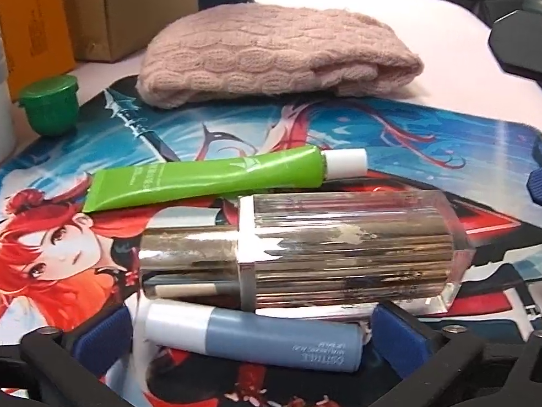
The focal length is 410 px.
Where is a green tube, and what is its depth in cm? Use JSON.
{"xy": [209, 180], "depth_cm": 21.0}
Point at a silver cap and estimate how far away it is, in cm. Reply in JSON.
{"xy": [308, 251], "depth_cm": 14.3}
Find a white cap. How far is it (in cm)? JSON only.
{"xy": [176, 324], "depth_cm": 13.8}
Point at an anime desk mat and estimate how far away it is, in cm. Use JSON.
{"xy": [445, 135], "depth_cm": 27.3}
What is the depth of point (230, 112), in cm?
30.2
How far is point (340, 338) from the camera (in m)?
0.13
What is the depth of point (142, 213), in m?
0.21
